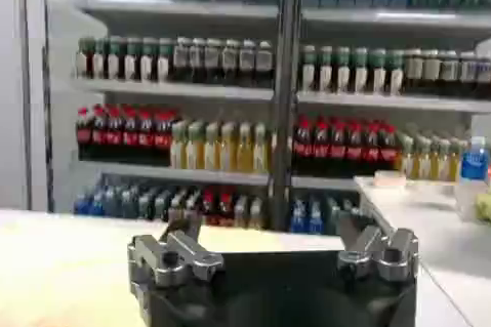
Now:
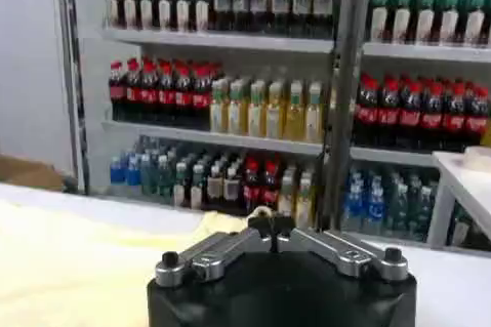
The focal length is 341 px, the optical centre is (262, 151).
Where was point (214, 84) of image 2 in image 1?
[174, 127]
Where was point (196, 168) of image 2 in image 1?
[157, 201]
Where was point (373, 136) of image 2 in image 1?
[309, 167]
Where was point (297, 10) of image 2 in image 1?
[243, 66]
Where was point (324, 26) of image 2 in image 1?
[265, 78]
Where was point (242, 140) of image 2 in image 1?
[199, 175]
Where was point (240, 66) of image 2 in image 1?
[196, 111]
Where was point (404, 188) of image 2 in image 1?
[337, 209]
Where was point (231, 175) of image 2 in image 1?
[189, 206]
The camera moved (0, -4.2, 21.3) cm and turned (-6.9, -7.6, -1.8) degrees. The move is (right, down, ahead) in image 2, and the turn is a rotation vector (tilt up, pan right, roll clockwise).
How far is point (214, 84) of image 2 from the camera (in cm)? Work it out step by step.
Match in image 1: (174, 127)
Lens distortion: small
With the camera's turn undone = (174, 127) rotated by (6.9, 7.6, 1.8) degrees = (221, 84)
Parallax in x = 221 − 214 = 7 px, too small to triangulate
Estimated depth ≈ 127.9 cm
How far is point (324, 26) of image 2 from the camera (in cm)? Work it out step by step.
Match in image 1: (265, 78)
Lens distortion: small
With the camera's turn undone = (265, 78) rotated by (6.9, 7.6, 1.8) degrees = (315, 33)
Parallax in x = 315 − 324 = -9 px, too small to triangulate
Estimated depth ≈ 119.4 cm
